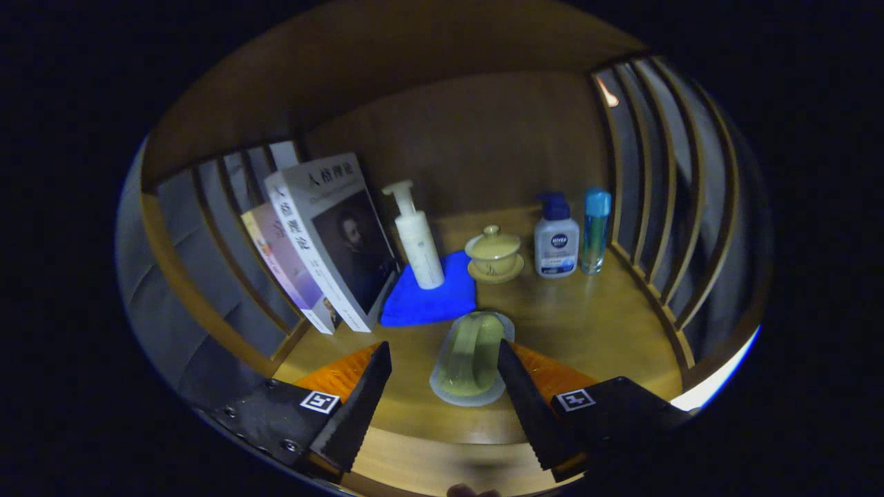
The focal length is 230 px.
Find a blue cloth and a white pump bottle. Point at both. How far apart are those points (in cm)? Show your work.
Blue cloth: at (416, 306), depth: about 28.8 cm
White pump bottle: at (412, 226), depth: about 28.5 cm
Difference in the image plane: about 11.8 cm
Depth difference = 28.8 - 28.5 = 0.3 cm
Straight-line distance = sqrt(difference in the image plane^2 + depth difference^2) = sqrt(11.8^2 + 0.3^2) = 11.8 cm
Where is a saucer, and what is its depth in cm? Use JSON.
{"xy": [501, 278], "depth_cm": 31.1}
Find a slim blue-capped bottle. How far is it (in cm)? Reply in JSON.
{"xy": [597, 195], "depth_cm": 22.4}
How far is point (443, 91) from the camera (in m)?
0.251
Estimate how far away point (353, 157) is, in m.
0.298
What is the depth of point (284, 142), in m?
0.284
